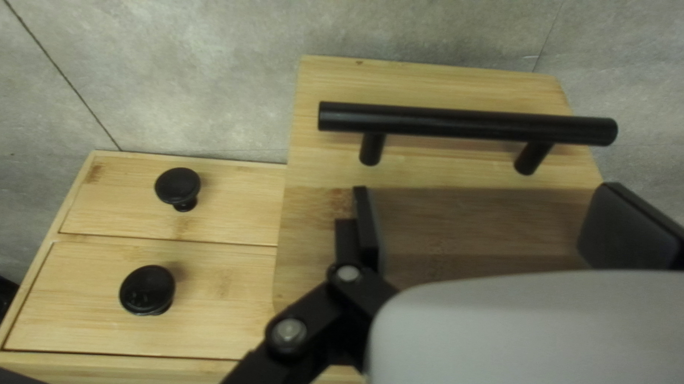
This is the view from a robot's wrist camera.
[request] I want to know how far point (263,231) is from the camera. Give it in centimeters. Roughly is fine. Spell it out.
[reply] twenty-eight centimetres
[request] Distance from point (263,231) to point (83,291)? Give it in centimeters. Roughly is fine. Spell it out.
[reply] twelve centimetres
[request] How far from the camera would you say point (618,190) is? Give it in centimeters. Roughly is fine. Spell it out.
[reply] fourteen centimetres
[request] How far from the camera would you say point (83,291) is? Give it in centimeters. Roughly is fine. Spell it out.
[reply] twenty-four centimetres
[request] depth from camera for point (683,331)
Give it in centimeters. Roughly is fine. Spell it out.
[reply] seven centimetres
